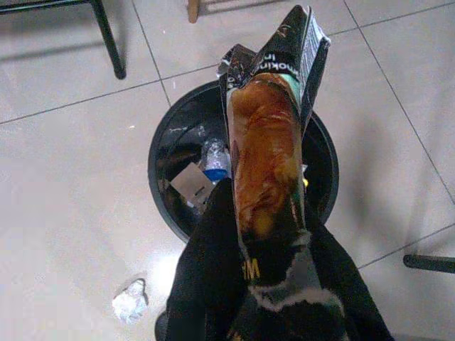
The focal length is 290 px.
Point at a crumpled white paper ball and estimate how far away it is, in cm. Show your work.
Position in the image: (130, 300)
Edge pixels: (117, 317), (144, 293)
Span in the image = √((144 − 117)² + (317 − 293)²) = 36 px
True span ≈ 6.4 cm
Depth = focal length × true span / span in the image = 290 × 6.4 / 36 = 51.6 cm
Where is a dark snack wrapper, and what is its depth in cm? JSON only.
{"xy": [266, 155], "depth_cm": 6.0}
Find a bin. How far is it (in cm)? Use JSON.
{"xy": [160, 153], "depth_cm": 38.9}
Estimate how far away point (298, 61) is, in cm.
7.6
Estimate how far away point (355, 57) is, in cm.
76.2
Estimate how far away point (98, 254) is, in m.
0.57
